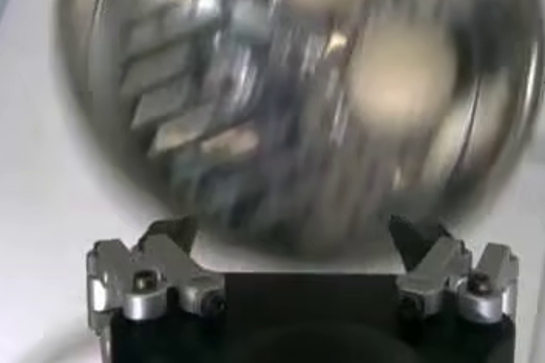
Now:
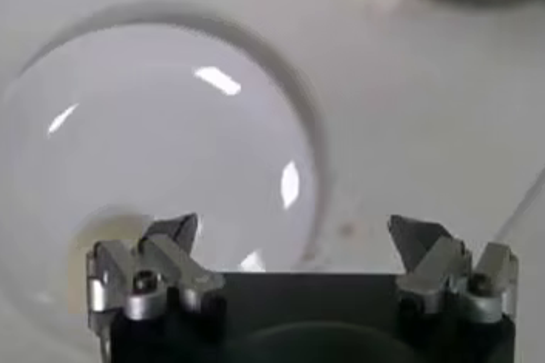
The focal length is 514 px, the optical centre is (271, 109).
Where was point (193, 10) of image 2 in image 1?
hidden
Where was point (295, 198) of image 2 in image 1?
out of view
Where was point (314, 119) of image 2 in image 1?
out of view
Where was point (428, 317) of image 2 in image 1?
on the gripper
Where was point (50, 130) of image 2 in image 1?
out of view
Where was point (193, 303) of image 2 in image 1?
on the gripper
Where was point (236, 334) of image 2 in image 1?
on the gripper
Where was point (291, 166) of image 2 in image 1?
out of view
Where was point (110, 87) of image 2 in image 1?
out of view
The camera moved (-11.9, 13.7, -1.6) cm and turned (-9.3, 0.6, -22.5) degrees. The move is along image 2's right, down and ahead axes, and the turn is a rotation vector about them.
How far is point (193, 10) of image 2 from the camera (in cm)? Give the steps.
Match in image 1: hidden, so can't triangulate
Depth ≈ 48.7 cm
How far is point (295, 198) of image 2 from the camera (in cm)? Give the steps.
Match in image 1: out of view, so can't triangulate
Depth ≈ 50.4 cm
